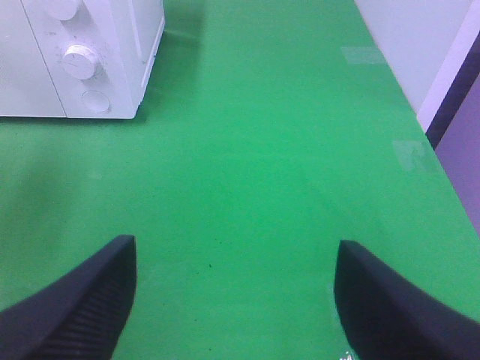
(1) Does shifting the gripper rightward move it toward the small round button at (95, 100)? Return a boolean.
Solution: false
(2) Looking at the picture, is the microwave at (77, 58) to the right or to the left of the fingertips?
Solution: left
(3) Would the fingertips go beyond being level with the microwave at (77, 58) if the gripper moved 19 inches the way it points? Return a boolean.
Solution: true
